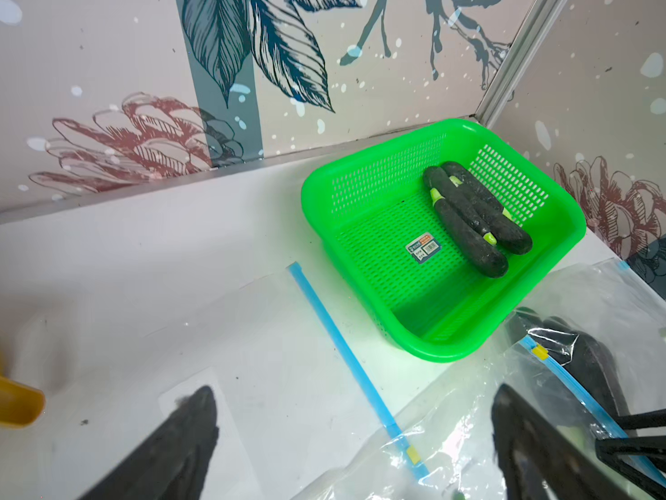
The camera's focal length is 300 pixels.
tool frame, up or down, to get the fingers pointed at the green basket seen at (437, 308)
down
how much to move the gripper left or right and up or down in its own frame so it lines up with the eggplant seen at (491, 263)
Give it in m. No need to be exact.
0.20m to the right, then 0.15m down
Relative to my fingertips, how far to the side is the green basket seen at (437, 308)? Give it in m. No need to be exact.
0.12m to the right
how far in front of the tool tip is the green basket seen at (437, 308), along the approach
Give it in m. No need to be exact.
about 0.26m
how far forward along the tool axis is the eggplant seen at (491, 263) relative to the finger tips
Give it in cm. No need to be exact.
about 30cm
